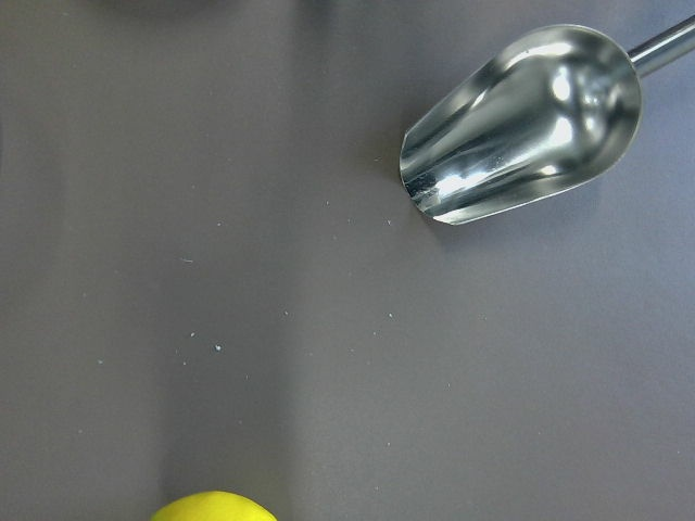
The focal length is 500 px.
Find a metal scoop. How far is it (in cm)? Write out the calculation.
Pixel: (521, 121)
Opposite edges: (518, 39), (589, 180)
Apparent span = √((589 − 518)² + (180 − 39)²) = 158 px
True span ≈ 9.8 cm
Depth = focal length × true span / apparent span = 500 × 9.8 / 158 = 31.0 cm
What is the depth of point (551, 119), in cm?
31.4
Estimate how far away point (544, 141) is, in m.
0.316
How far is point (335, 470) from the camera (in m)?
0.339
